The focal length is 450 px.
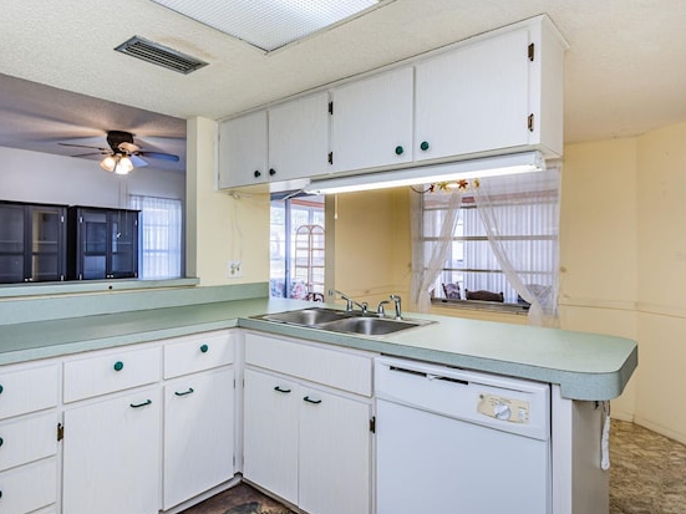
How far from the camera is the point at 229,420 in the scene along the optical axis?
226 cm

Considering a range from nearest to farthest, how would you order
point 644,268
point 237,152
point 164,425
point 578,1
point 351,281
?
point 578,1 → point 164,425 → point 237,152 → point 644,268 → point 351,281

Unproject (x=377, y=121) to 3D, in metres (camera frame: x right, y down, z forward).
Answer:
(0.16, -0.64, 2.12)

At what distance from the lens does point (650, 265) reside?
3.33 metres

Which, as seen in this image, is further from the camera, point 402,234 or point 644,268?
point 402,234

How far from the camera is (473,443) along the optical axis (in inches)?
60.9

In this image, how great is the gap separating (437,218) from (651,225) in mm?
1793

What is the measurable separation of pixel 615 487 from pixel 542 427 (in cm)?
155

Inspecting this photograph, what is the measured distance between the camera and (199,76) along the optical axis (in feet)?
7.23

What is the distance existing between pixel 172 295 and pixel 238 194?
2.81ft

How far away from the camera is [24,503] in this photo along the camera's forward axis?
1563 millimetres

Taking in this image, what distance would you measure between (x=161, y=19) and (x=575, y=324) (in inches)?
141

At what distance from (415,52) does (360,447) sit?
1696 mm

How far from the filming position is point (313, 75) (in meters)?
2.21

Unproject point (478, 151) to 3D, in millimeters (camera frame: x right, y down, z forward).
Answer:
(541, -425, 1821)

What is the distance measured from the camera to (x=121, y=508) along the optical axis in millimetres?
1829

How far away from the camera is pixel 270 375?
7.16ft

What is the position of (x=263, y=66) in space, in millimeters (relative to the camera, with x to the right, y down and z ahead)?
(-380, -904, 2106)

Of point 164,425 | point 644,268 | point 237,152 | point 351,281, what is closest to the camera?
point 164,425

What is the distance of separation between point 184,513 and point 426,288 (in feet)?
10.2

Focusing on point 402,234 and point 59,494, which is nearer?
point 59,494

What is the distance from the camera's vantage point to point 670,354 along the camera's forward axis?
320 cm

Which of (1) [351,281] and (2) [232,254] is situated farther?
(1) [351,281]
